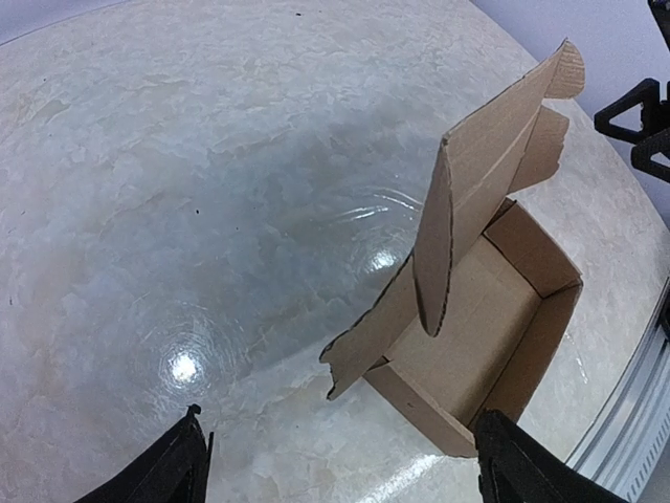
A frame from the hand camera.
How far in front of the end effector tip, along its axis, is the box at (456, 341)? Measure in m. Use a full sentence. Only counting the approach direction, the box at (456, 341) is forward of the fingertip plane by 0.149 meters.
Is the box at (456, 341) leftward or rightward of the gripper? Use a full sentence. Relative to the gripper, the box at (456, 341) is on the right.
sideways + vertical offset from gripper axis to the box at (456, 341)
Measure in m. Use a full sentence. The in-plane displacement from the gripper axis to the box at (456, 341) amounts to 0.092 meters to the right and 0.092 meters down.
